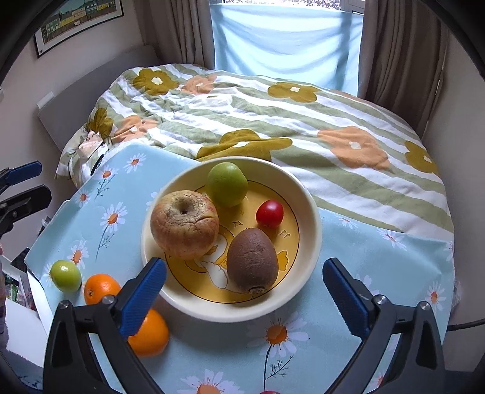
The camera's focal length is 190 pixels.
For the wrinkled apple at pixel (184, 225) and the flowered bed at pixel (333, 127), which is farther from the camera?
the flowered bed
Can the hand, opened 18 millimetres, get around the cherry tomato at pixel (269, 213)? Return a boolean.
false
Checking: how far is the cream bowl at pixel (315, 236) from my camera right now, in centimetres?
17.7 centimetres
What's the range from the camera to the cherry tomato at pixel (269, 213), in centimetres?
19.9 centimetres
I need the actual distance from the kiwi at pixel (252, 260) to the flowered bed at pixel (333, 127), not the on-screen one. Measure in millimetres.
692 millimetres
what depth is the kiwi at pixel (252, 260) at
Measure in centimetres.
16.0 centimetres
